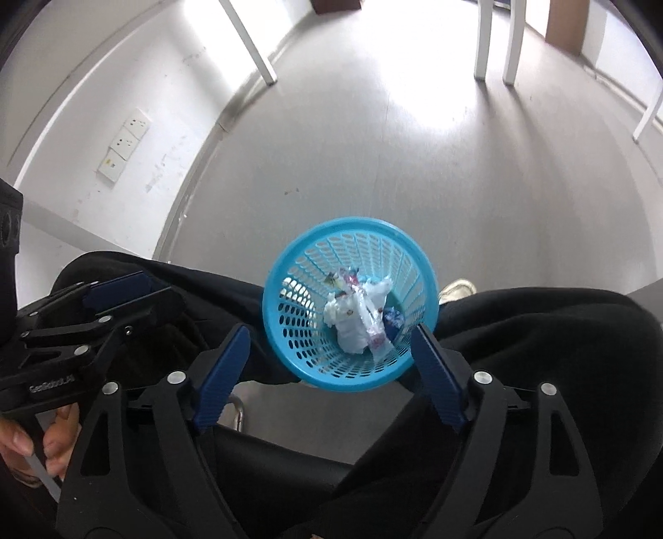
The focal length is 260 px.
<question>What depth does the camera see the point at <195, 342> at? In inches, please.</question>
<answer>9.4</answer>
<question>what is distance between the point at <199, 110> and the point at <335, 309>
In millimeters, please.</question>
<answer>942</answer>
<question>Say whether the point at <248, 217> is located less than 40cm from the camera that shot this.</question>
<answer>Nope.</answer>
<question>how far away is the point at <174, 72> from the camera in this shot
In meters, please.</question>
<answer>0.613</answer>
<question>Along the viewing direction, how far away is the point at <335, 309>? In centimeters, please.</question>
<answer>58.1</answer>
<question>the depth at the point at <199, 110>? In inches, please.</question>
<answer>31.6</answer>
